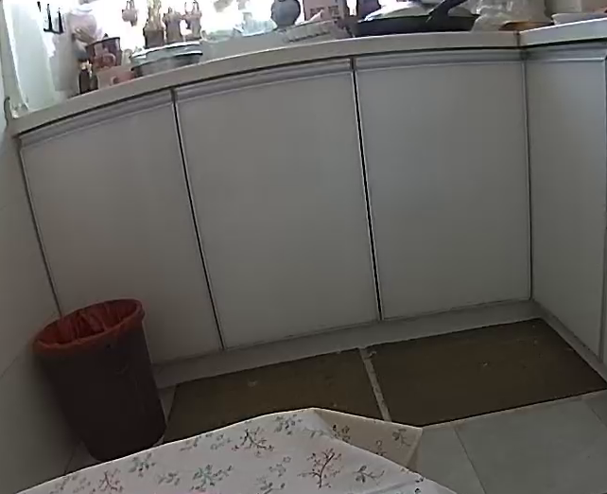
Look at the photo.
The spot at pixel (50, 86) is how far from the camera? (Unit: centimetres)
146.6

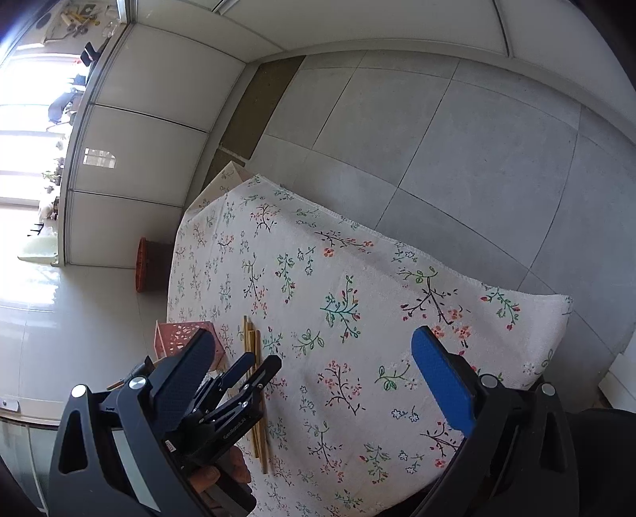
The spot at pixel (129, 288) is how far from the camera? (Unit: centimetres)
96.3

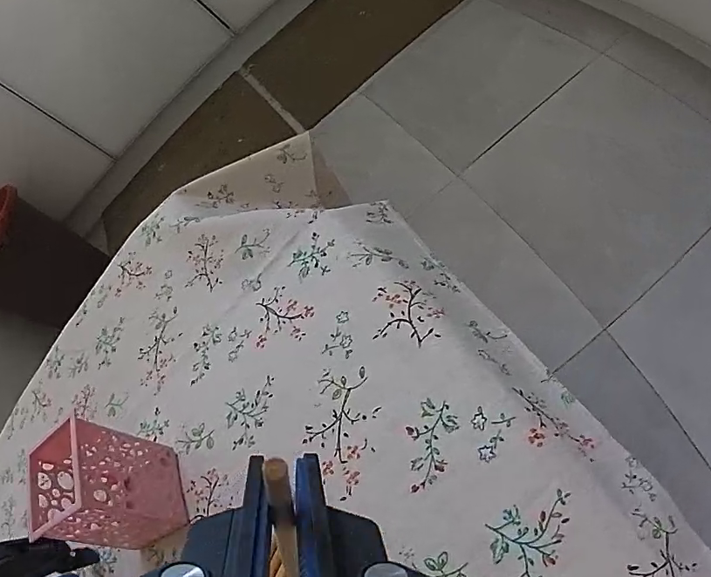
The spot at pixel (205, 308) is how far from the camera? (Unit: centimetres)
45.1

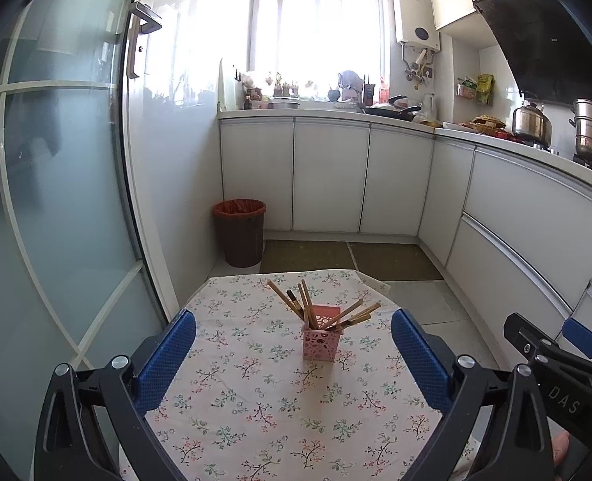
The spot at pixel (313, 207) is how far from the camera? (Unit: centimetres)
134.7

